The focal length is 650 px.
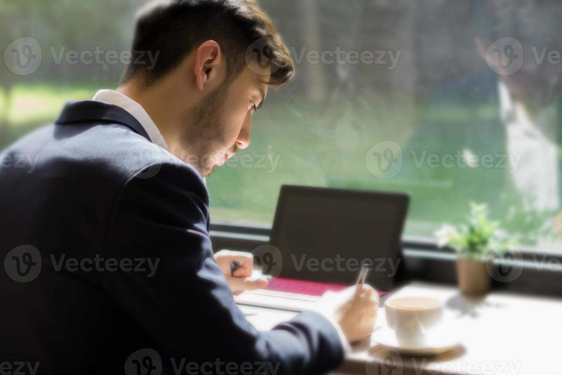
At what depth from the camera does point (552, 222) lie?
165 cm

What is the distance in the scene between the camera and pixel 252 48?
1.12 m

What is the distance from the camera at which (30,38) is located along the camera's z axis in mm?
2326

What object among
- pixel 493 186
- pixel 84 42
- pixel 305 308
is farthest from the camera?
pixel 84 42

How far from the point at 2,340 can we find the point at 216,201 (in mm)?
1140

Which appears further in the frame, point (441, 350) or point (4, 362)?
point (441, 350)

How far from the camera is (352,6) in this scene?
5.83 feet

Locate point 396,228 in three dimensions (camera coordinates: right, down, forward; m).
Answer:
(0.29, 0.10, 1.64)

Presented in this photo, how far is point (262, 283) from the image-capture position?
131cm

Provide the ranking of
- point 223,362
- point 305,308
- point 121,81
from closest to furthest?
point 223,362, point 121,81, point 305,308

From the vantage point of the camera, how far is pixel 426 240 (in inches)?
70.1

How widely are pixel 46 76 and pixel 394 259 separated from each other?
4.64 ft

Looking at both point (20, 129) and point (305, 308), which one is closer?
point (305, 308)

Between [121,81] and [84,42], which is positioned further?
[84,42]

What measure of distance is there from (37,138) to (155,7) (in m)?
0.31

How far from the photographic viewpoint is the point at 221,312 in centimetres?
82

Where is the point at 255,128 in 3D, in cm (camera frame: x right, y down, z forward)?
(-8, -18, 196)

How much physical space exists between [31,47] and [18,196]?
1.59 m

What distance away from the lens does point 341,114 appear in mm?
1835

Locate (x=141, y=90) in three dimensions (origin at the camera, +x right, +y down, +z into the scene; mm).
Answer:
(-227, -159, 1056)

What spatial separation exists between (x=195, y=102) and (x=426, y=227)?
3.11 ft

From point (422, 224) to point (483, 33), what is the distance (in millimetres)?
537

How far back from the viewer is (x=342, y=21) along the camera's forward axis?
1.79m
